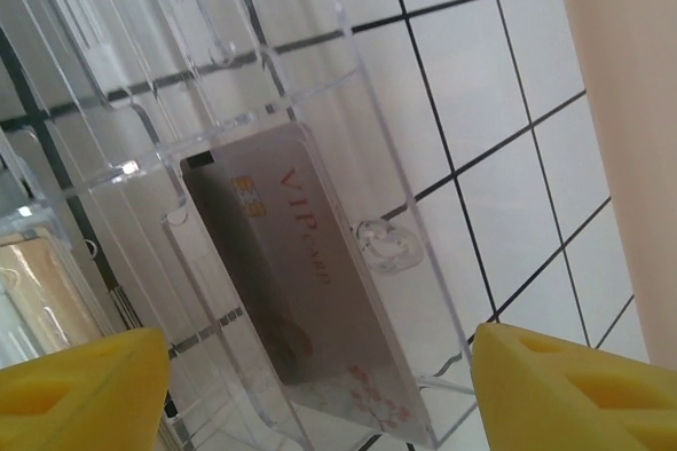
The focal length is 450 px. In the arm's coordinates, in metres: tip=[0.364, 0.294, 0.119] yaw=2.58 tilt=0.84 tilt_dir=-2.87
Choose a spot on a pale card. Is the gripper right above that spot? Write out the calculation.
Pale card: at (300, 270)
Going straight down, the gripper lands at: (163, 301)
Offset right in the picture: about 0.011 m
Offset up in the picture: about 0.015 m
Picture right, in the arm's axes = (cos(yaw), sin(yaw)) = (cos(2.58), sin(2.58)) = (-0.846, 0.533)
Picture up, in the arm's axes = (-sin(yaw), cos(yaw)) = (-0.533, -0.846)
Move = offset right * picture right + offset up * picture up = 0.011 * (-0.846, 0.533) + 0.015 * (-0.533, -0.846) = (-0.017, -0.007) m
New position = tip + move = (0.364, 0.294) + (-0.017, -0.007) = (0.347, 0.287) m
Distance to move = sqrt((-0.017)^2 + (-0.007)^2) = 0.018 m
Lined up (within 0.02 m)? 0.018 < 0.02, so yes
